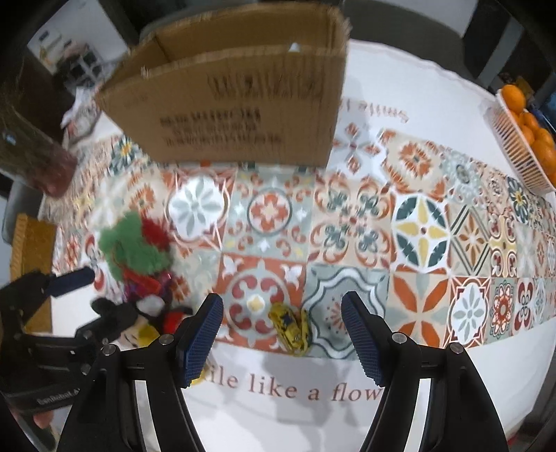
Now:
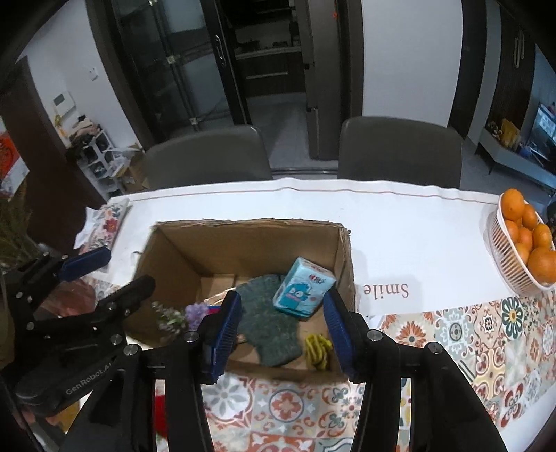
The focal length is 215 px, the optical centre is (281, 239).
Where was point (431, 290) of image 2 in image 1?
[431, 126]
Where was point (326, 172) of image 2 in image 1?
hidden
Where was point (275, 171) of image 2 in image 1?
hidden
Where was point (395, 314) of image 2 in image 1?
[395, 131]
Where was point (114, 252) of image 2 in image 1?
[101, 118]
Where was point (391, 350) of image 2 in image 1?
on the gripper
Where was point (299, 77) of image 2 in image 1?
out of view
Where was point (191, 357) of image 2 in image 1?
on the gripper
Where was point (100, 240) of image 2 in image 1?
[88, 109]
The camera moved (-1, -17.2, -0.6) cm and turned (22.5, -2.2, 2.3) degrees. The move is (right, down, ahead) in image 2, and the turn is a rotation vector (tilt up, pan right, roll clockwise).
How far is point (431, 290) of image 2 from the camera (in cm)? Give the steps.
Match in image 1: (431, 126)
Lens distortion: too large to triangulate
Depth ≈ 29.2 cm
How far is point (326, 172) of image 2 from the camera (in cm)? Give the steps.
Match in image 1: hidden, so can't triangulate
Depth ≈ 157.7 cm
